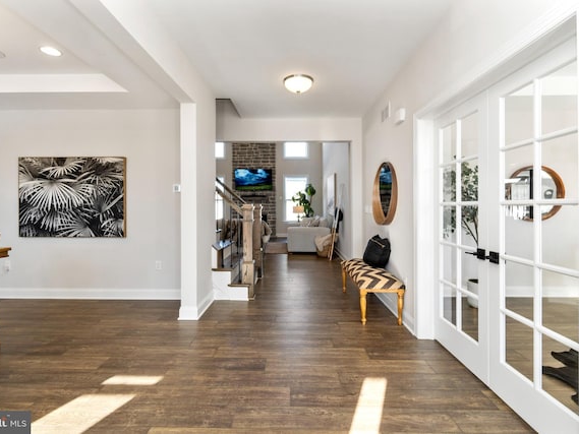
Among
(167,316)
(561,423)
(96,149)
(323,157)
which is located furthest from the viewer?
(323,157)

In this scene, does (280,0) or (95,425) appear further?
(280,0)

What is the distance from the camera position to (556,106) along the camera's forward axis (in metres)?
1.58

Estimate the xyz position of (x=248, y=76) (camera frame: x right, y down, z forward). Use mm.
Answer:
(-443, -1522, 3575)

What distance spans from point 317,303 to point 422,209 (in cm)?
177

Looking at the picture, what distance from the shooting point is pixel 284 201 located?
12.1 m

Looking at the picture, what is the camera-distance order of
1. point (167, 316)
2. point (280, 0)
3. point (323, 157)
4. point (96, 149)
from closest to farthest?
1. point (280, 0)
2. point (167, 316)
3. point (96, 149)
4. point (323, 157)

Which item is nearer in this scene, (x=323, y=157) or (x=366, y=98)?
(x=366, y=98)

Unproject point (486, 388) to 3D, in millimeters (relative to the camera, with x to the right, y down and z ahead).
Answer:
(1253, 1093, 2114)

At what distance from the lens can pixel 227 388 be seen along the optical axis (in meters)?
2.10

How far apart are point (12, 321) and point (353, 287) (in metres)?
4.04

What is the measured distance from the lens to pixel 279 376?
226cm

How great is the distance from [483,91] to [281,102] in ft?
9.06

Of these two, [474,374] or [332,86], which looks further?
[332,86]

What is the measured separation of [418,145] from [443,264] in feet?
3.43

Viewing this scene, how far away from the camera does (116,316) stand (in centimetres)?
354

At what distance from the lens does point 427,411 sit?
1890 millimetres

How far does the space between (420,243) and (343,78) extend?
199 cm

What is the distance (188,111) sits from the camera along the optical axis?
347 cm

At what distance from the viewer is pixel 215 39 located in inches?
109

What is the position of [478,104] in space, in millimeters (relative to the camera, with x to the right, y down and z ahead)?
(1244, -744, 2188)

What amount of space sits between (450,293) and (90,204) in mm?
4225

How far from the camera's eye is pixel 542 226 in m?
1.68
